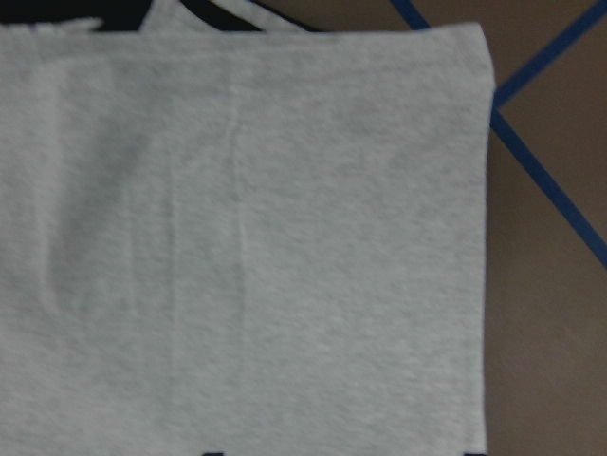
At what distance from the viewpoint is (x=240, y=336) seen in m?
0.281

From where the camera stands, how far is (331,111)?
279mm

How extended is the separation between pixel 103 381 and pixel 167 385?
41 millimetres

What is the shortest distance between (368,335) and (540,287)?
0.120 m

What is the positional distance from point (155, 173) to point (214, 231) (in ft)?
0.173

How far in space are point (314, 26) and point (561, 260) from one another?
8.80 inches

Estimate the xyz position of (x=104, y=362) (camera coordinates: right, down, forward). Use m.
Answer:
(-0.128, 0.087, 0.280)

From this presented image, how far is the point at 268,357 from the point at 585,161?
0.803 feet

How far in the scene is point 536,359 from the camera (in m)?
0.293

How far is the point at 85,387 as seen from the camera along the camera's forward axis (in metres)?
0.280

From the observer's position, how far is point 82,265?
279 millimetres

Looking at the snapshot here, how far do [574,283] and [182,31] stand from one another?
0.305 metres

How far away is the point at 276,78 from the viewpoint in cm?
27.9

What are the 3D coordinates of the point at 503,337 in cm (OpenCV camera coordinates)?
(13.2, 7.4, 29.1)

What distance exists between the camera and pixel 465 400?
0.944 ft

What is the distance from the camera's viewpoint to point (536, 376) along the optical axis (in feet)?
0.961

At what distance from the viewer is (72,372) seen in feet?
0.917

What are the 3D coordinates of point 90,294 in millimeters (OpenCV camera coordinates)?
(-136, 43, 279)
